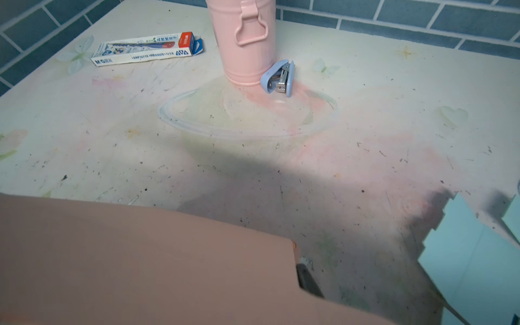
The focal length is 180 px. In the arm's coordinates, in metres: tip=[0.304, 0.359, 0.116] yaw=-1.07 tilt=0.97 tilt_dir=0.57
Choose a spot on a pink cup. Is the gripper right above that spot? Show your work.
Pink cup: at (242, 19)
Spot straight below the gripper: (272, 275)
Error right in the picture ≈ -0.026 m
Error up in the picture ≈ 0.257 m
Picture right, in the arm's axes = (cos(yaw), sin(yaw)) = (cos(-1.07), sin(-1.07)) = (0.480, -0.877)
Picture up, in the arm's axes = (-sin(yaw), cos(yaw)) = (0.877, 0.480)
Move = error right · picture right + error up · picture up = -0.026 · (0.480, -0.877) + 0.257 · (0.877, 0.480) = (0.213, 0.146) m
New position = tip + move = (0.304, 0.359) + (0.213, 0.146) = (0.517, 0.505) m
Length of the move = √(0.213² + 0.146²) = 0.258 m
Lined up (within 0.02 m)? 0.258 ≥ 0.02, so no
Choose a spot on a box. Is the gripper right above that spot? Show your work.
Box: at (172, 45)
Spot straight below the gripper: (272, 275)
Error right in the picture ≈ -0.177 m
Error up in the picture ≈ 0.353 m
Picture right, in the arm's axes = (cos(yaw), sin(yaw)) = (cos(-1.07), sin(-1.07)) = (0.480, -0.877)
Picture up, in the arm's axes = (-sin(yaw), cos(yaw)) = (0.877, 0.480)
Move = error right · picture right + error up · picture up = -0.177 · (0.480, -0.877) + 0.353 · (0.877, 0.480) = (0.225, 0.325) m
New position = tip + move = (0.304, 0.359) + (0.225, 0.325) = (0.529, 0.684) m
Length of the move = √(0.225² + 0.325²) = 0.395 m
Lined up (within 0.02 m)? 0.395 ≥ 0.02, so no
